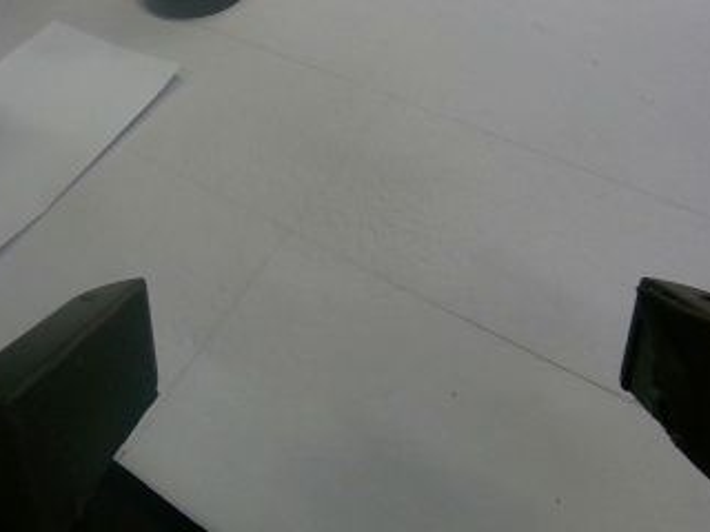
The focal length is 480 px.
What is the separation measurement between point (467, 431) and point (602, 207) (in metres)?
0.114

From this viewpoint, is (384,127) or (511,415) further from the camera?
(384,127)

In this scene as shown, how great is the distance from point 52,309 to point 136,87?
0.127 meters

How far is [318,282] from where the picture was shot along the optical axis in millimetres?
195

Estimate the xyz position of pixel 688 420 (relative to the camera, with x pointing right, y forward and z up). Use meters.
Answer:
(0.054, 0.079, -0.025)

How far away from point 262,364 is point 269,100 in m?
0.138

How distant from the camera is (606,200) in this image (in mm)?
210

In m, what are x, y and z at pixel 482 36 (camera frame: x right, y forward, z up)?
(0.069, 0.263, 0.125)

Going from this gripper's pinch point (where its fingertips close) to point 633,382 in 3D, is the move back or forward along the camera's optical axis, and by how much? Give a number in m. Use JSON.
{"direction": "back", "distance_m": 0.020}

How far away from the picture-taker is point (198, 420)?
171 mm

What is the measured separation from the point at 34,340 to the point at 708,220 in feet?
0.781

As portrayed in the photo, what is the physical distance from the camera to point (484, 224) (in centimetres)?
20.6

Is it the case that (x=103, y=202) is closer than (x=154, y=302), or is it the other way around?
(x=154, y=302)

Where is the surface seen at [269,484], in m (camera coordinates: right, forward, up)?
(-0.029, 0.161, -0.073)

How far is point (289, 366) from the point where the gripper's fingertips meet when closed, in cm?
8.0

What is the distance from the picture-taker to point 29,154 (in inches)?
9.17

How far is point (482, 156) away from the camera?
0.733ft

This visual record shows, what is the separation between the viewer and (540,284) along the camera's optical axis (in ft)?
0.630

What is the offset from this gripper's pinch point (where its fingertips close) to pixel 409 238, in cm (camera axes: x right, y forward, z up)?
(1.7, 9.1, 1.8)

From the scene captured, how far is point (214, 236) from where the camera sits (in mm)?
208

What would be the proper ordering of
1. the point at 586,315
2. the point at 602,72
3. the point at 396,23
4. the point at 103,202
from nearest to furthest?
the point at 586,315
the point at 103,202
the point at 602,72
the point at 396,23

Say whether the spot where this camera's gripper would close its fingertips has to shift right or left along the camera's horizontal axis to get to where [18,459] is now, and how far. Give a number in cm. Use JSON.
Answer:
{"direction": "left", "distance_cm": 4.6}

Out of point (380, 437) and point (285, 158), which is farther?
point (285, 158)

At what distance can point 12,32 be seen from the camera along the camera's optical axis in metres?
0.279

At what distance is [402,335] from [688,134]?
168 millimetres

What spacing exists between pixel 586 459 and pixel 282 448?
10.2 cm

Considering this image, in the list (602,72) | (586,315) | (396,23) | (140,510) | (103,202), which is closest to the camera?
(140,510)
